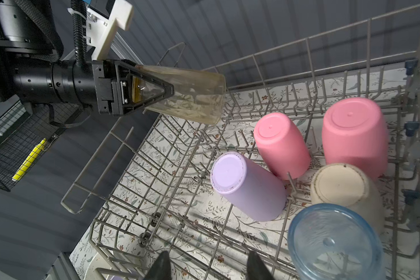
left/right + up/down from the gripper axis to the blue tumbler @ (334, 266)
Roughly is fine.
10 centimeters right and 5 centimeters down, then it's aligned.
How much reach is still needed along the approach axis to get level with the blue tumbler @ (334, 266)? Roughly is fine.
About 3 centimeters along the axis.
